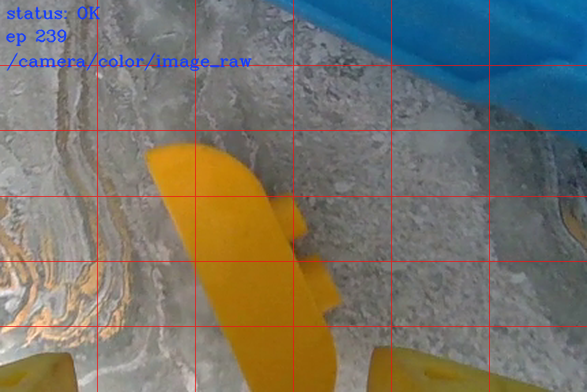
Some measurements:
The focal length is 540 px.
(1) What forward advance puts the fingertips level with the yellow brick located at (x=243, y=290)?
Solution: 15mm
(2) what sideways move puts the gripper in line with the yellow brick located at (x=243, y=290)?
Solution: 4mm right
